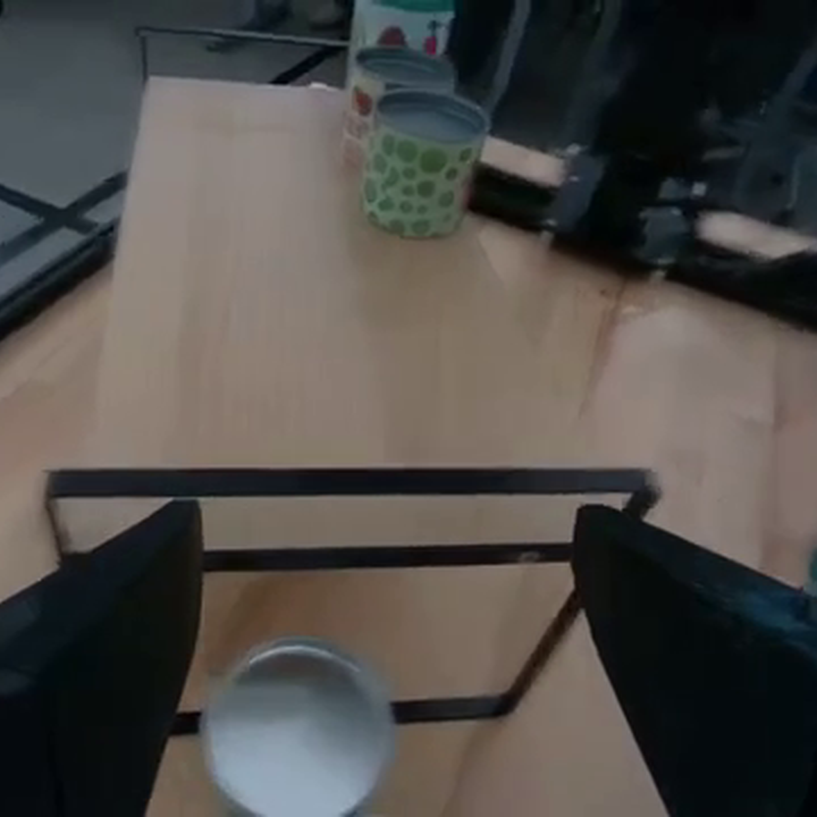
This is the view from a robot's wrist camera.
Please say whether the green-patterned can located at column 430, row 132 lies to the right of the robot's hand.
yes
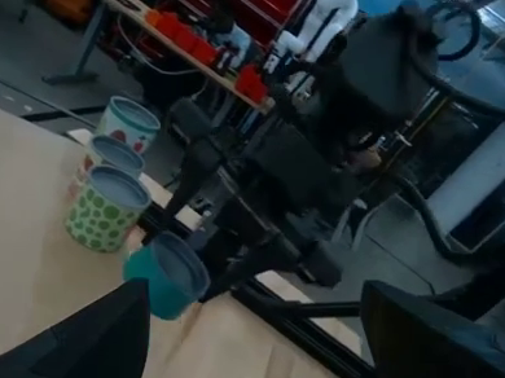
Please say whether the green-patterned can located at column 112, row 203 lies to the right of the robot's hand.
no
